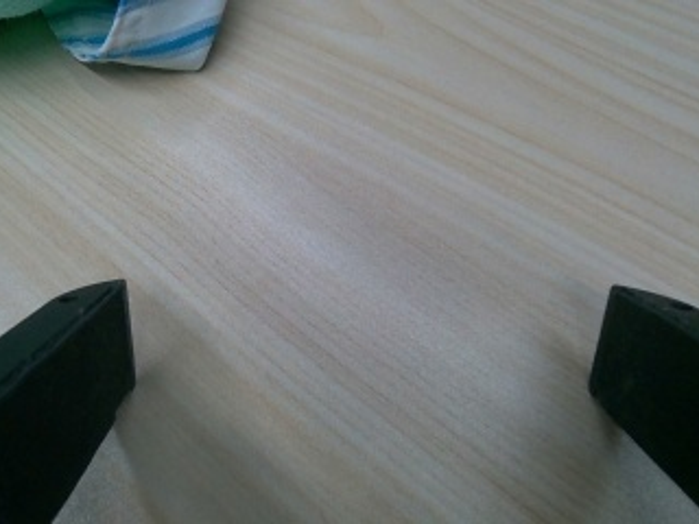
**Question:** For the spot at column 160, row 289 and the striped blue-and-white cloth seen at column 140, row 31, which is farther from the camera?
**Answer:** The striped blue-and-white cloth seen at column 140, row 31

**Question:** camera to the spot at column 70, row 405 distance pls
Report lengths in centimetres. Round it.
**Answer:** 6 cm

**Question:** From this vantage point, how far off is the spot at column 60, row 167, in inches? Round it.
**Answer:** 5 in

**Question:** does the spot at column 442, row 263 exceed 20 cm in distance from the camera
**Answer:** No

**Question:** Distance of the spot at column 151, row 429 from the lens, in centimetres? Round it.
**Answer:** 9 cm

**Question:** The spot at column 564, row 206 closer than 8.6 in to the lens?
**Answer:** Yes

